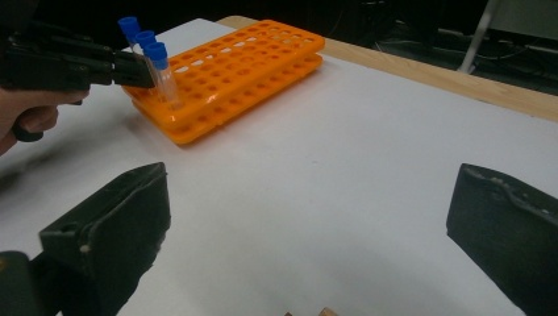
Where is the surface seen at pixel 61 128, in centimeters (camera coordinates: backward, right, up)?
(-35.9, -27.5, 3.7)

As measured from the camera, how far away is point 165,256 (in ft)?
0.742

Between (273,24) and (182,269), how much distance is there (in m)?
0.364

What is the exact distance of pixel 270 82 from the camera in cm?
35.8

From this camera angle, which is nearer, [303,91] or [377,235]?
[377,235]

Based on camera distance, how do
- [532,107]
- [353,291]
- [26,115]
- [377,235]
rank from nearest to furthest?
[353,291] → [377,235] → [26,115] → [532,107]

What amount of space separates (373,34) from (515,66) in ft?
2.538

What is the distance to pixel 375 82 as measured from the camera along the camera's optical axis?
0.386 m

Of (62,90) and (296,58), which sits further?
(296,58)

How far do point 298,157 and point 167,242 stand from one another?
5.70 inches

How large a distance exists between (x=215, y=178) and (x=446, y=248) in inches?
8.14

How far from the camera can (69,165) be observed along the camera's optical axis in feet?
1.014

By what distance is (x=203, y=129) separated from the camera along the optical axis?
0.308 m

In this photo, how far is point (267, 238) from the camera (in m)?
0.231

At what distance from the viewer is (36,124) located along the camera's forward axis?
27.2 cm

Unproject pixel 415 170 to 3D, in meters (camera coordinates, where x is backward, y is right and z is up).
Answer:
(-0.272, 0.130, -0.012)

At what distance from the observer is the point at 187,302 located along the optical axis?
0.200 meters

